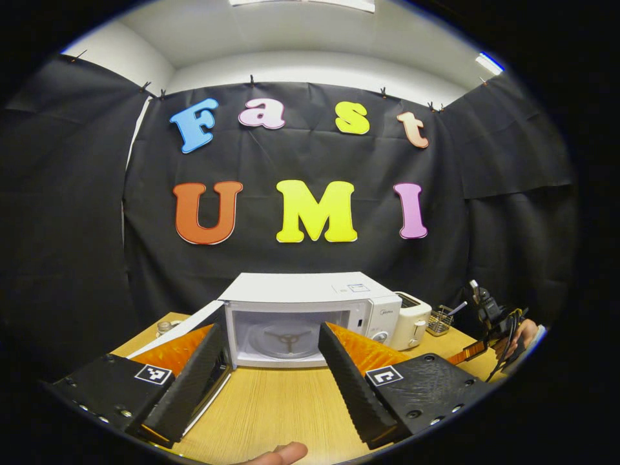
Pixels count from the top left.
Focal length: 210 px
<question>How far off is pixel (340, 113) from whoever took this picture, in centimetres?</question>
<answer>Estimated at 90.0 centimetres.</answer>
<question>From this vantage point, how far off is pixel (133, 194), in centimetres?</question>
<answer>Depth: 63.5 centimetres.</answer>
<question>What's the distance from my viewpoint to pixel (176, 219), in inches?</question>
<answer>About 28.2 inches from the camera.</answer>
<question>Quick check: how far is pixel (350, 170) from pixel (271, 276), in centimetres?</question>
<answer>I get 62.9 centimetres.</answer>
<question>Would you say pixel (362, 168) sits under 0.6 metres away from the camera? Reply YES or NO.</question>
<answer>NO</answer>
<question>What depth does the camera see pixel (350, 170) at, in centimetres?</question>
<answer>It's roughly 89.1 centimetres from the lens.</answer>
